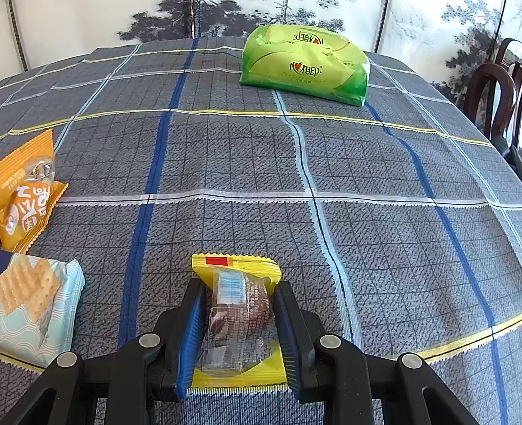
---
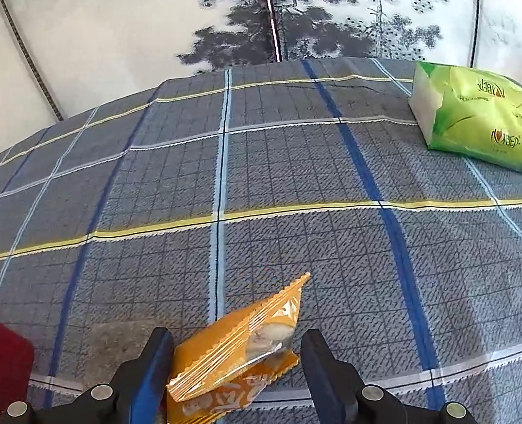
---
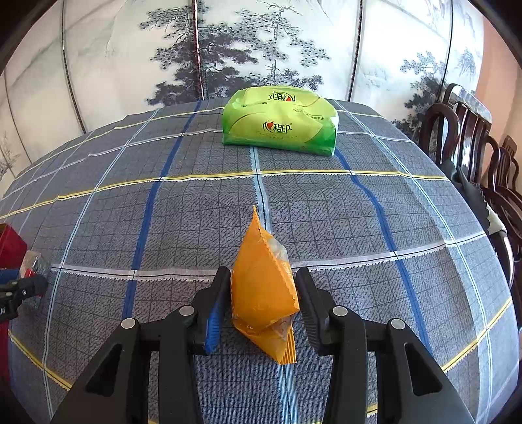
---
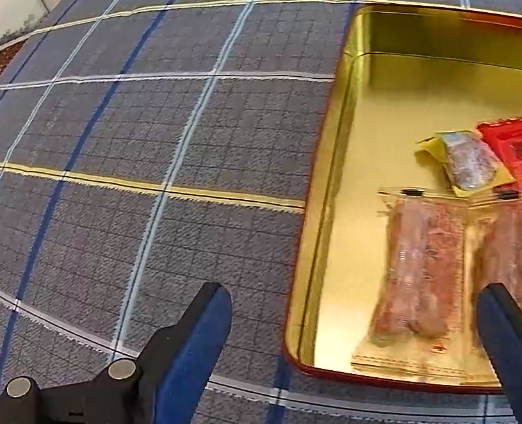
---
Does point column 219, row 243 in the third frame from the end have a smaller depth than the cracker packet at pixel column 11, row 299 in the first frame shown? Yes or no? No.
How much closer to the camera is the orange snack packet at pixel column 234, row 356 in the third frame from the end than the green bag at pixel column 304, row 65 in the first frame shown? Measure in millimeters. 151 mm.
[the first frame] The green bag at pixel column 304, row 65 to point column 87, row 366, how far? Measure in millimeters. 284 mm.
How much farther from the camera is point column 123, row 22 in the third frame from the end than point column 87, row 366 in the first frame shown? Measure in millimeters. 368 mm.
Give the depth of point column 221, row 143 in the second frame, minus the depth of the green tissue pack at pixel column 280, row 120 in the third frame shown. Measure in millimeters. 55 mm.
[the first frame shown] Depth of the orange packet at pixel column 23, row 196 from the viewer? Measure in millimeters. 121 mm.
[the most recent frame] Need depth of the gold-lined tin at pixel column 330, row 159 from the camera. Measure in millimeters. 207 mm.
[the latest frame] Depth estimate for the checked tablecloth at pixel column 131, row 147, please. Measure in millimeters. 293 mm.
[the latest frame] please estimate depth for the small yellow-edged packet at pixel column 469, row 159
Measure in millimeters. 193 mm.
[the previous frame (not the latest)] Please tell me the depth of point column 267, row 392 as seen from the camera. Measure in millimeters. 81 mm.
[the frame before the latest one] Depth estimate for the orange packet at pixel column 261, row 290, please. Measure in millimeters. 84 mm.
